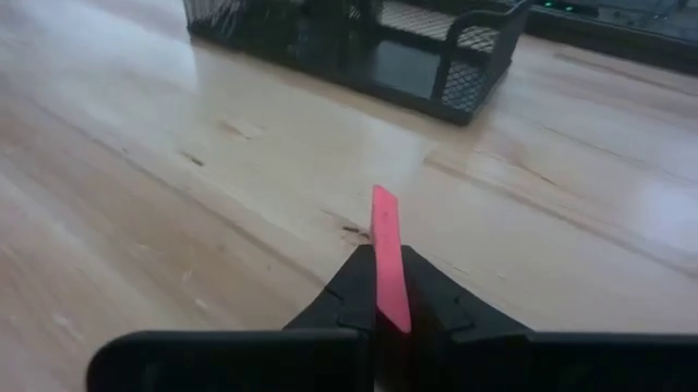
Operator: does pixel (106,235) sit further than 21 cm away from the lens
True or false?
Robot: false
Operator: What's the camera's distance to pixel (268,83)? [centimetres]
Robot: 17.0 cm
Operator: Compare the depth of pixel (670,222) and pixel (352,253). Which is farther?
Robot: pixel (670,222)
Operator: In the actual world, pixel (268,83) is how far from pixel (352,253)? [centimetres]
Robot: 10.6 cm
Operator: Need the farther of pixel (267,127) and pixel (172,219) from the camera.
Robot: pixel (267,127)
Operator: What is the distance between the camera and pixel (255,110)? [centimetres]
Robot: 15.1 cm
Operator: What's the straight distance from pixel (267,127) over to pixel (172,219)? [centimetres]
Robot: 5.6 cm
